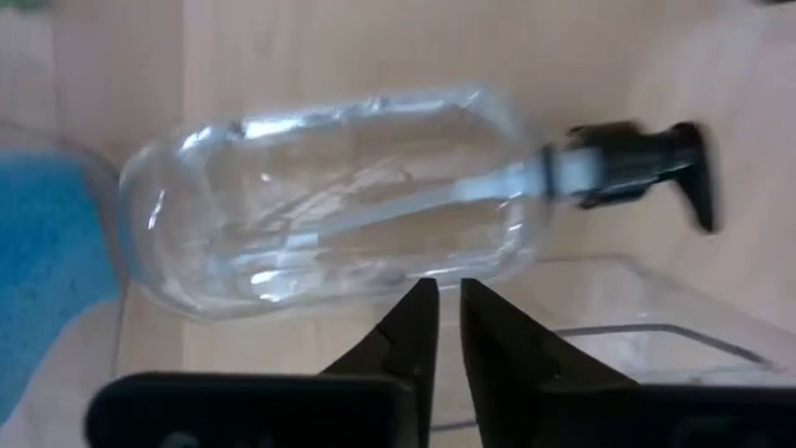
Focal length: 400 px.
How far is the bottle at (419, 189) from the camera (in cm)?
16.9
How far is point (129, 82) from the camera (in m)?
0.17
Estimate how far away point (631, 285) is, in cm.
22.0
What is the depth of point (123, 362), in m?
0.21
